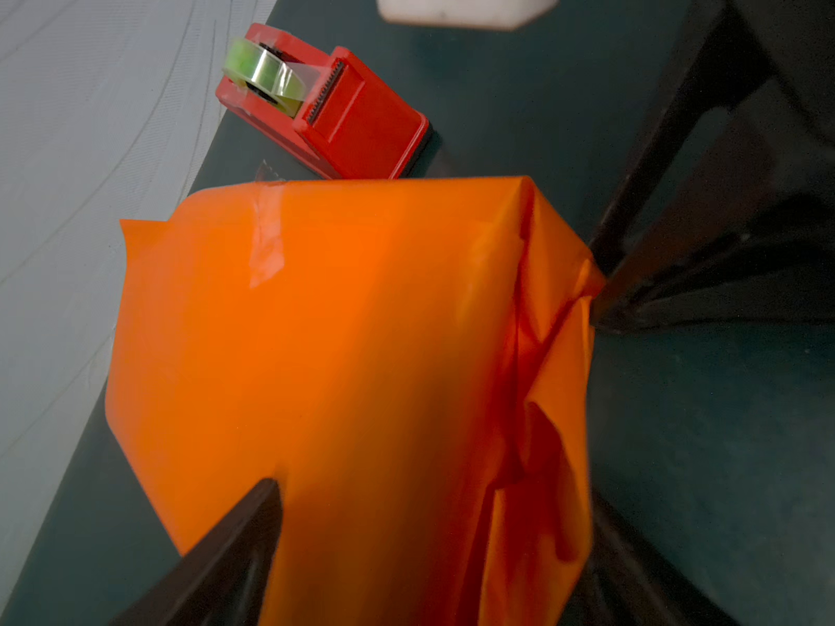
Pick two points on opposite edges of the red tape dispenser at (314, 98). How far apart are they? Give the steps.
True size: about 12.9 cm
Edge pixels: (234, 40), (410, 168)
Size in the image = sqrt((410 - 234)^2 + (168 - 40)^2) = 218 px
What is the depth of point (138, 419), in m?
0.158
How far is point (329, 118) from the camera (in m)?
0.176
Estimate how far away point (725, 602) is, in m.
0.098
